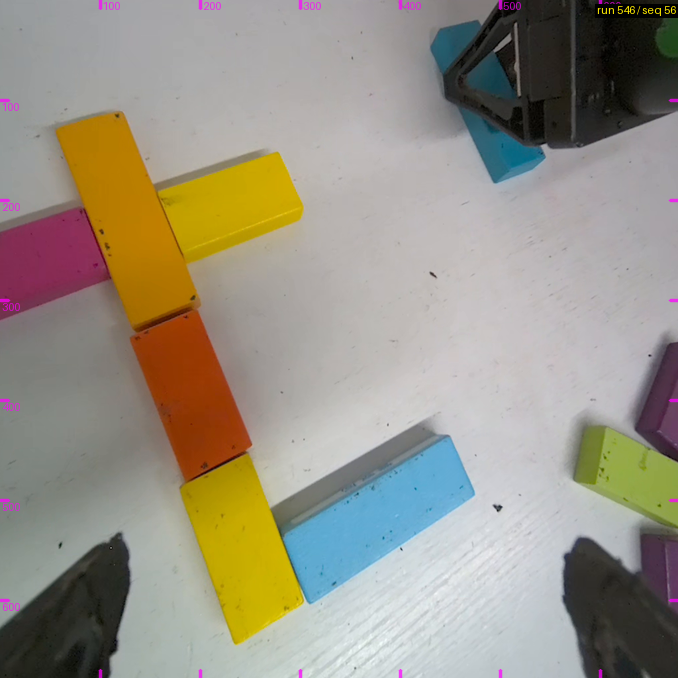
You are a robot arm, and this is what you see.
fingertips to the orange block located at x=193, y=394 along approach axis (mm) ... 88
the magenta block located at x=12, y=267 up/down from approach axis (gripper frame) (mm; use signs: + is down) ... -22
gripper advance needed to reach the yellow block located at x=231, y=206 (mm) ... 142
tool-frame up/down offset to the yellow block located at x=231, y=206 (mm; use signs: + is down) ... -35
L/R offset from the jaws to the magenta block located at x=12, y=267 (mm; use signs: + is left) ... 134
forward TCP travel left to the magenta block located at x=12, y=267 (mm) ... 105
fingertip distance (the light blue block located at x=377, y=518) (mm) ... 105
